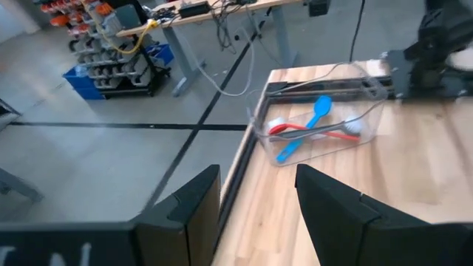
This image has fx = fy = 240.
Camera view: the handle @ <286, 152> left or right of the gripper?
right

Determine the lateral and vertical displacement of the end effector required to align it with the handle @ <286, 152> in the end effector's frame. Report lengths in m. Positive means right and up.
[0.094, -0.160]

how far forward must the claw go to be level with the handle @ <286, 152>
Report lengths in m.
0.385

